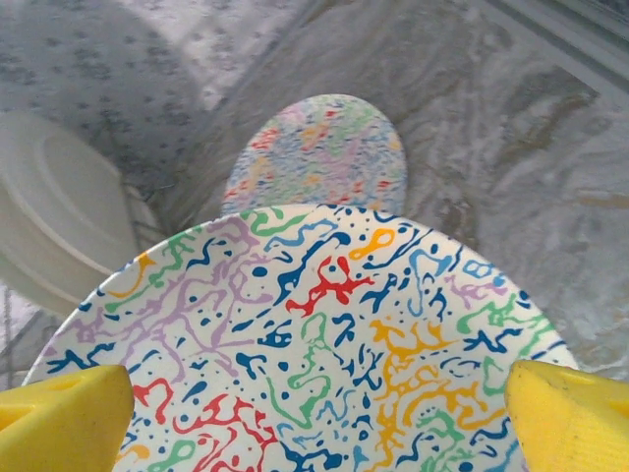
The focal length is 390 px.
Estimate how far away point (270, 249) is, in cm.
16.1
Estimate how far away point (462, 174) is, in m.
0.35
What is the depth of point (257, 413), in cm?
16.1
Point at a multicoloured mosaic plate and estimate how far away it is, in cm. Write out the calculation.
Pixel: (287, 338)
Endpoints: (53, 338), (559, 338)
Apparent size = 559 - 53 = 506 px
Physical size: about 20.6 cm
Depth = focal length * physical size / apparent size = 390 * 20.6 / 506 = 15.9 cm
